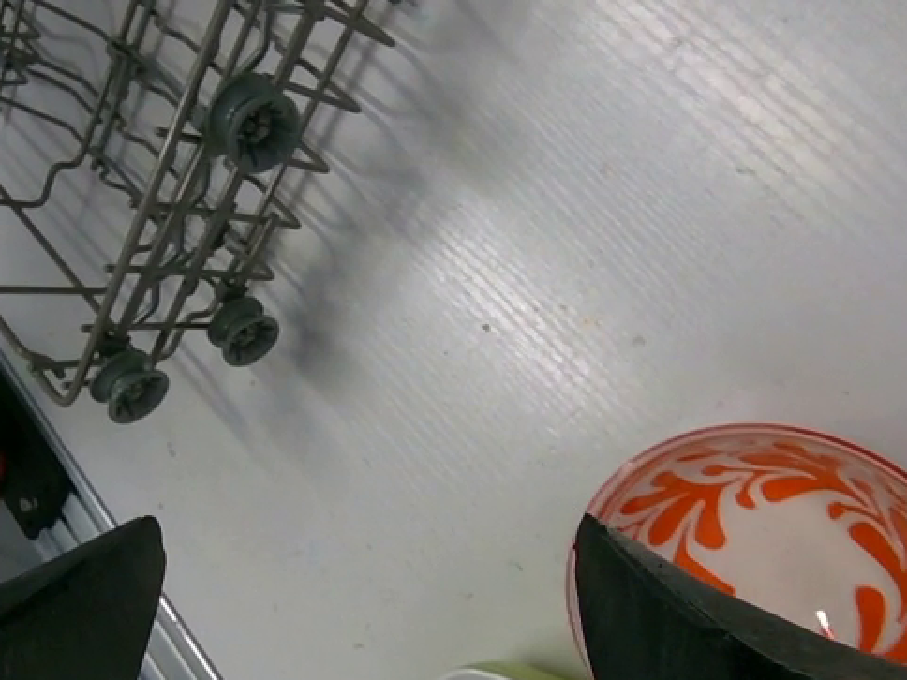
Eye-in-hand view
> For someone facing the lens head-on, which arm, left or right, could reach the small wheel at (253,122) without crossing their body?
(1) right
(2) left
(1)
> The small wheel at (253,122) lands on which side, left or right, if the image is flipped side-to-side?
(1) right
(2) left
(1)
